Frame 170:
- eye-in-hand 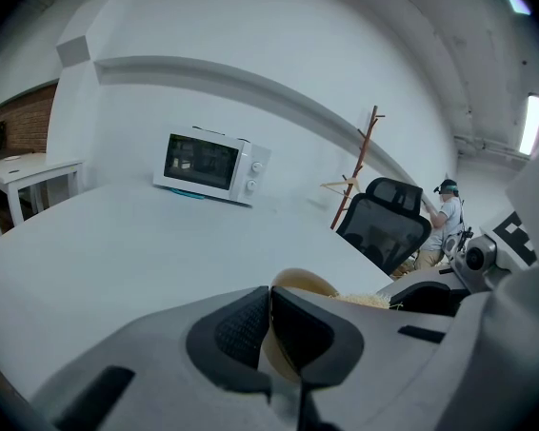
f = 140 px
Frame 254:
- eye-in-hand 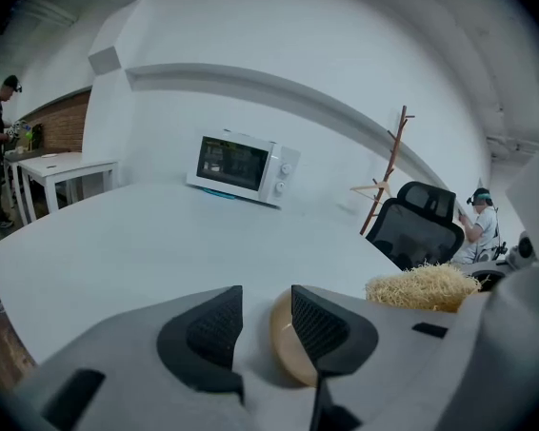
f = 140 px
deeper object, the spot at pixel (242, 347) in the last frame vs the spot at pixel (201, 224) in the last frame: The spot at pixel (201, 224) in the last frame
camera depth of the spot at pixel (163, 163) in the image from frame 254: 0.918 m
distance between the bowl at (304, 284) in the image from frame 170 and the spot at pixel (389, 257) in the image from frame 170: 0.777 m
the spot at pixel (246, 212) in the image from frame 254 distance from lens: 0.482 m
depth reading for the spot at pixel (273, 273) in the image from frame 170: 0.267 m
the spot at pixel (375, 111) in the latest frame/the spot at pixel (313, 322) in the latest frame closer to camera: The spot at pixel (313, 322) in the latest frame
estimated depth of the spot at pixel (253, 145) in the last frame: 0.509 m
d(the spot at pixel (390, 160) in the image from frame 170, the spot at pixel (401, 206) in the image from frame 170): 0.909 m
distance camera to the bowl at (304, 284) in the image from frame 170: 0.151 m
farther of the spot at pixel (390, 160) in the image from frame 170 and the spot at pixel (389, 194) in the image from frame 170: The spot at pixel (390, 160) in the image from frame 170
